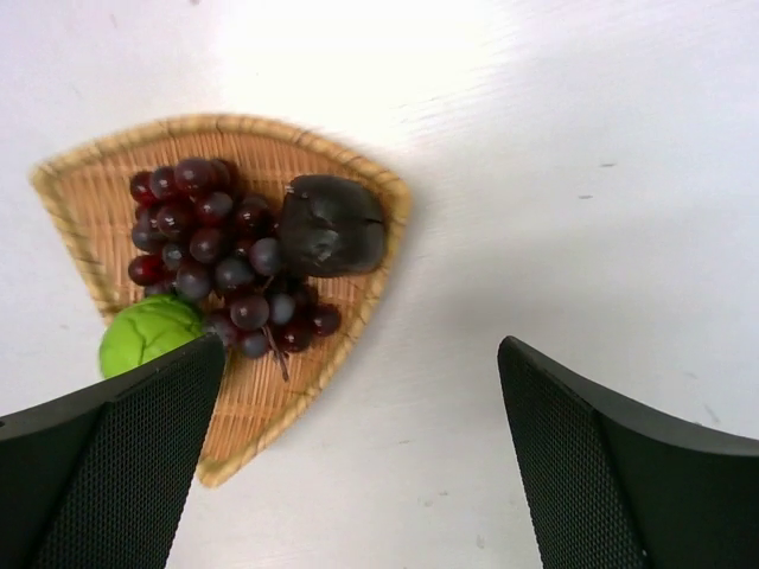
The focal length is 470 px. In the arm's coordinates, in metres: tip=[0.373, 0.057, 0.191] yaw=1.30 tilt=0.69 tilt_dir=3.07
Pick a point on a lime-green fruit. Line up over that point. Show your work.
Lime-green fruit: at (157, 325)
Where the gripper would land: (411, 263)
Error right in the picture ≈ -0.138 m
Error up in the picture ≈ -0.028 m
Picture right, in the arm's axes = (cos(yaw), sin(yaw)) = (cos(1.30), sin(1.30)) = (0.267, 0.964)
Picture up, in the arm's axes = (-sin(yaw), cos(yaw)) = (-0.964, 0.267)
Move = error right × picture right + error up × picture up = -0.138 × (0.267, 0.964) + (-0.028) × (-0.964, 0.267) = (-0.010, -0.141) m
New position = tip + move = (0.373, 0.057) + (-0.010, -0.141) = (0.363, -0.084) m
Length of the move = √((-0.010)² + (-0.141)²) = 0.141 m
Already lined up (within 0.02 m)? 0.141 ≥ 0.02, so no
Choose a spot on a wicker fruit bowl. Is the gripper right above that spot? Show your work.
Wicker fruit bowl: at (83, 184)
Where the gripper would land: (411, 263)
Error right in the picture ≈ -0.211 m
Error up in the picture ≈ 0.051 m
Picture right, in the arm's axes = (cos(yaw), sin(yaw)) = (cos(1.30), sin(1.30)) = (0.267, 0.964)
Picture up, in the arm's axes = (-sin(yaw), cos(yaw)) = (-0.964, 0.267)
Move = error right × picture right + error up × picture up = -0.211 × (0.267, 0.964) + 0.051 × (-0.964, 0.267) = (-0.106, -0.190) m
New position = tip + move = (0.373, 0.057) + (-0.106, -0.190) = (0.267, -0.133) m
Length of the move = √((-0.106)² + (-0.190)²) = 0.218 m
Lined up (within 0.02 m)? 0.218 ≥ 0.02, so no
